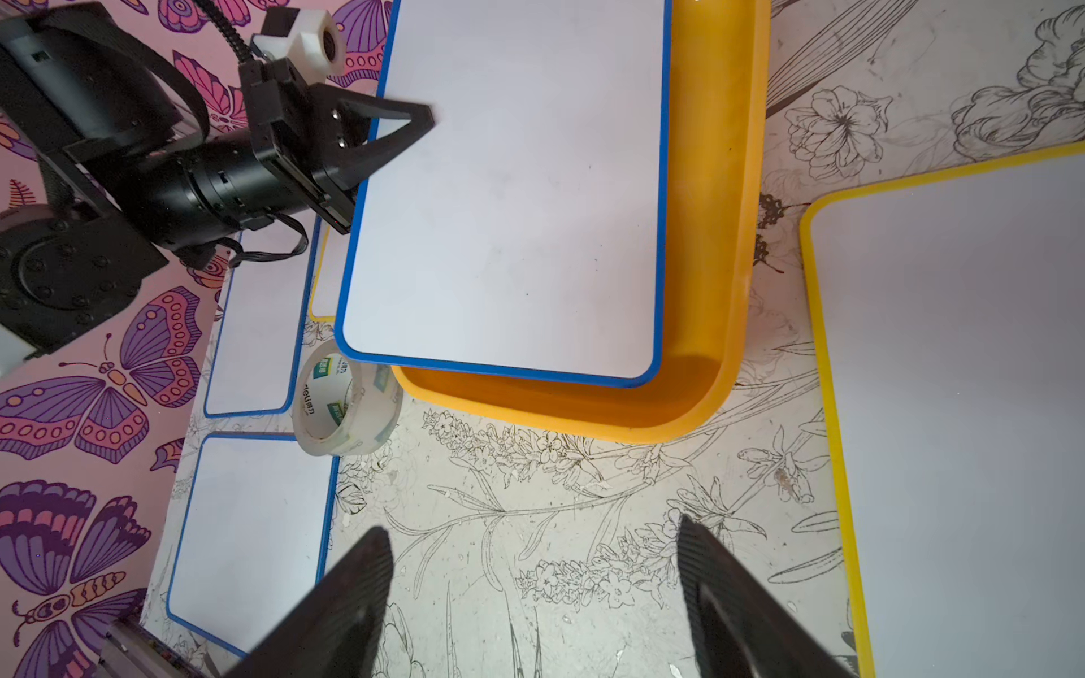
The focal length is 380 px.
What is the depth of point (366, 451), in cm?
37.7
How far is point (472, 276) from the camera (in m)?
0.24
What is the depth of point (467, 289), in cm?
24.0
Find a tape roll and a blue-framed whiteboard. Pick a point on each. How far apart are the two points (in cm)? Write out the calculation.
Tape roll: pixel (333, 391), depth ≈ 40.8 cm
Blue-framed whiteboard: pixel (250, 561), depth ≈ 43.7 cm
Difference across the image ≈ 21.7 cm
Depth difference = 43.7 − 40.8 = 2.9 cm
Straight-line distance = √(difference across the image² + depth difference²) = √(21.7² + 2.9²) = 21.9 cm
